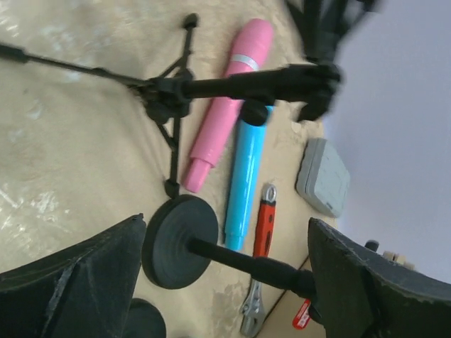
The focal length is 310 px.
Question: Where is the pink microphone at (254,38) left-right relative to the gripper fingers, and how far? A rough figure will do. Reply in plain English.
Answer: Measured sideways from the fingers, the position of the pink microphone at (254,38) is 2 cm to the right.

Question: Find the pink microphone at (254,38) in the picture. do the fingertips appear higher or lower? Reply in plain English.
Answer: In the picture, the fingertips appear lower than the pink microphone at (254,38).

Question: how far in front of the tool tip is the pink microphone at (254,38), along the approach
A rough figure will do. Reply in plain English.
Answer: Along where the gripper points, the separation between its tips and the pink microphone at (254,38) is 29 cm.

